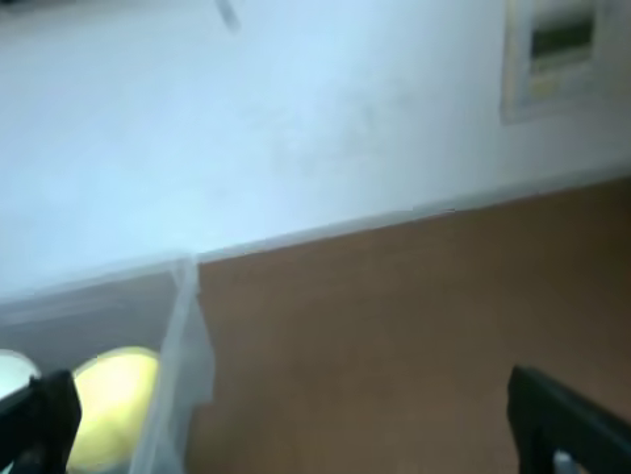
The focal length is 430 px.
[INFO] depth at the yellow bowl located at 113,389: 16 inches
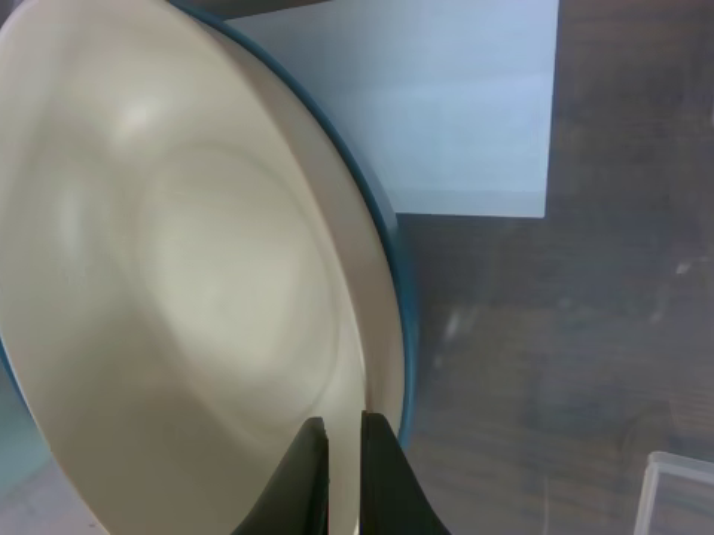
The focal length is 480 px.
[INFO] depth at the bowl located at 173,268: 9 inches
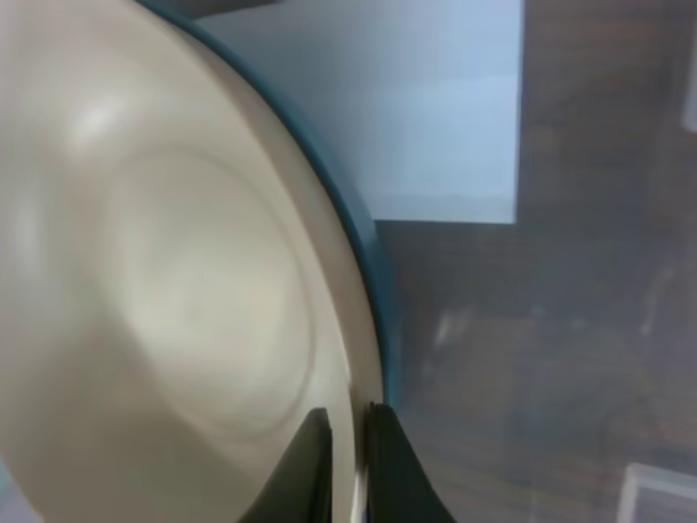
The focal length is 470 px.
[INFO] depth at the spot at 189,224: 7 inches
